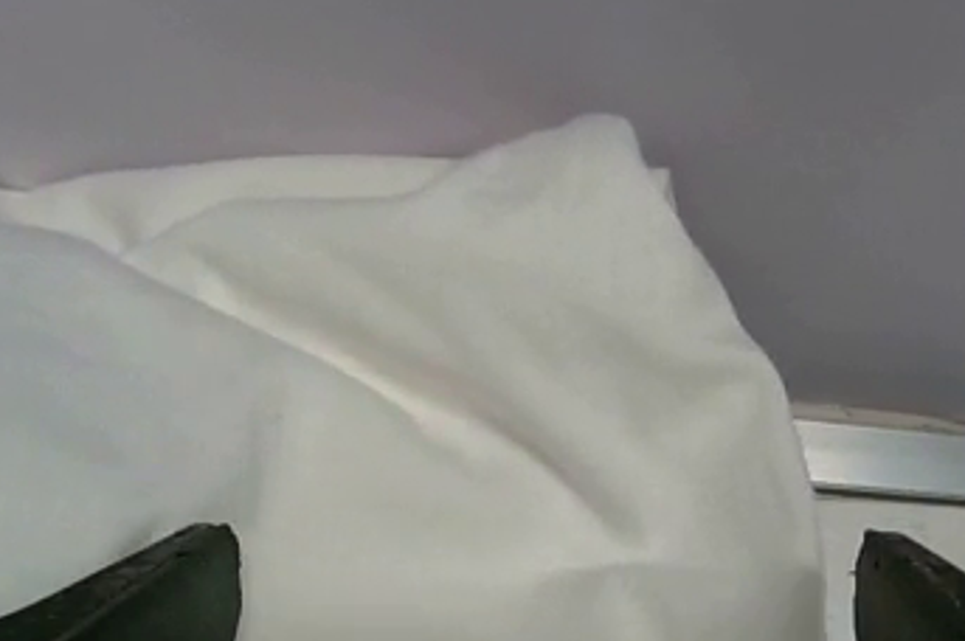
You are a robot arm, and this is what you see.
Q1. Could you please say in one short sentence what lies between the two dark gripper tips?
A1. Part of the white fabric lies between the two dark gripper tips.

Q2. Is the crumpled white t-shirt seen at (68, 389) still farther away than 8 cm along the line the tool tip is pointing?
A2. no

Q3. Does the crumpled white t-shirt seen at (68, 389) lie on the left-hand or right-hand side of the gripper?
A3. In this image, the crumpled white t-shirt seen at (68, 389) sits on the gripper's left.

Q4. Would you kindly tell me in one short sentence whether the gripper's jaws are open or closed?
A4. The gripper's jaws are open.

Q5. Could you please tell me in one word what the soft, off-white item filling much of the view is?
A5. Cloth

